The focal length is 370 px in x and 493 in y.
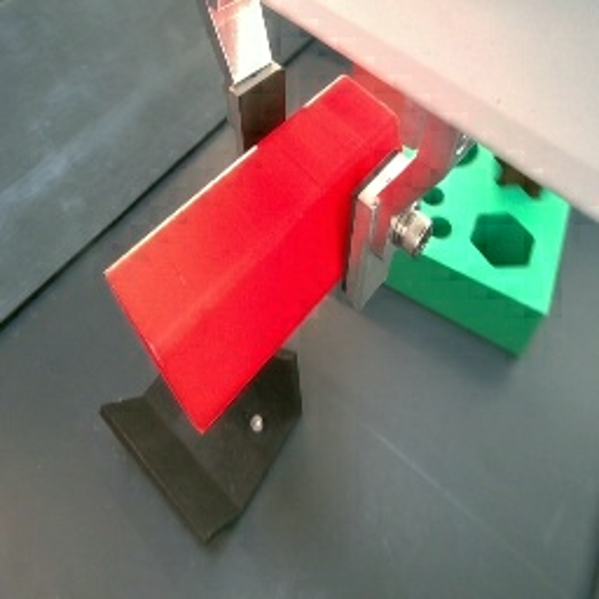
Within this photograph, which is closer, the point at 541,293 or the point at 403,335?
the point at 541,293

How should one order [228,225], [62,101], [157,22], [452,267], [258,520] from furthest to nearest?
[157,22]
[62,101]
[452,267]
[258,520]
[228,225]

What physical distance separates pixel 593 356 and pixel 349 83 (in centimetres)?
30.7

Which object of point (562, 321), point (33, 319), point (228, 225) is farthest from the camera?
point (33, 319)

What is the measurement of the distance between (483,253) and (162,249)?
335 millimetres

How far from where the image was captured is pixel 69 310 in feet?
1.243

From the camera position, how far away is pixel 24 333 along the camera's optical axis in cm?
37.0

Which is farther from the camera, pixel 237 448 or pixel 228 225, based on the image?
pixel 237 448

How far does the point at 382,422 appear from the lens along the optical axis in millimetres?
299

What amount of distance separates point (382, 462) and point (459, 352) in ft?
0.346

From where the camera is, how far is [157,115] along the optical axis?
0.462 metres

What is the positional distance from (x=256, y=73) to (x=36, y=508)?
1.012ft

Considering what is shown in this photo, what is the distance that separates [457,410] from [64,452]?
1.089ft

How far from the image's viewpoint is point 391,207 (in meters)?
0.114

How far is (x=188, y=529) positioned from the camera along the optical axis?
0.273m

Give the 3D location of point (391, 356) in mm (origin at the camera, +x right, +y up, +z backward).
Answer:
(89, -38, -326)

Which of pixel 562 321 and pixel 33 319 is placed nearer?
pixel 562 321

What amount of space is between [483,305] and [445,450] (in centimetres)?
9.7

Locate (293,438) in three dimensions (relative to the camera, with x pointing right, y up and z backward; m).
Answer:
(0.001, -0.086, -0.299)

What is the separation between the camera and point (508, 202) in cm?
33.2

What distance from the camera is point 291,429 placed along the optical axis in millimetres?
298

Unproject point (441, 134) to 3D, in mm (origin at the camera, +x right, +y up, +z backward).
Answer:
(41, 34, -99)

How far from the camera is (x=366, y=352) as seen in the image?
0.331m
